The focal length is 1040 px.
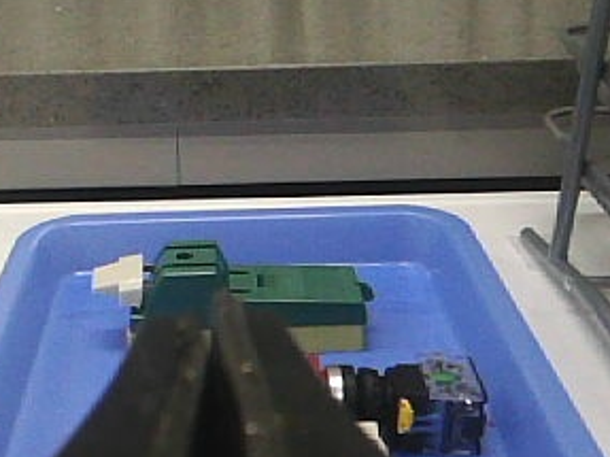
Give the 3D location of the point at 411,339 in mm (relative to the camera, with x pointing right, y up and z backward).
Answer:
(54, -56, -551)

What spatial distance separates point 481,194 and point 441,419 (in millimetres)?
308

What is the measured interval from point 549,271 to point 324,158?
0.593 ft

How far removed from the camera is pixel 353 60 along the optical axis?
70.6 cm

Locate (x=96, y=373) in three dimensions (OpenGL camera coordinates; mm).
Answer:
(-104, -72, -520)

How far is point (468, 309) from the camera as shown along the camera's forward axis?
1.802 feet

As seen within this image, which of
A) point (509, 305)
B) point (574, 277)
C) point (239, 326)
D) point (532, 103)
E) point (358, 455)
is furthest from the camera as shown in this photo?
point (532, 103)

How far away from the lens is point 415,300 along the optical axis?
0.59m

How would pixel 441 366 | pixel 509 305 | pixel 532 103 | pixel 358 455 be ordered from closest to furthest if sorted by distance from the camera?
pixel 358 455 < pixel 441 366 < pixel 509 305 < pixel 532 103

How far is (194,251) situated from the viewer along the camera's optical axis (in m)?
0.54

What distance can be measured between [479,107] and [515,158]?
4.8cm

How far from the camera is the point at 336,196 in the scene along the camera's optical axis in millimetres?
743

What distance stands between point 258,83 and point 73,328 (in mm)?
228

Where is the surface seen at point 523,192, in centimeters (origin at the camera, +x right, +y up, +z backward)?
(15.1, 2.6, -74.3)

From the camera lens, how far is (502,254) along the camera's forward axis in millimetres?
650

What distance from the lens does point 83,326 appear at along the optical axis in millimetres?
560

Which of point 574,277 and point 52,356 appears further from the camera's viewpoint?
point 574,277

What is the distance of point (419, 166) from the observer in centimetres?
74.0

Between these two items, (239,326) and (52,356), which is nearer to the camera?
(239,326)

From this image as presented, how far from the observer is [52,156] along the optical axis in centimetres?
71.9

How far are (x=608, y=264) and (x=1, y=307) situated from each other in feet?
1.14

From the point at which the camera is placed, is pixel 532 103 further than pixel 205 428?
Yes

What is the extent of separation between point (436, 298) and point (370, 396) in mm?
148
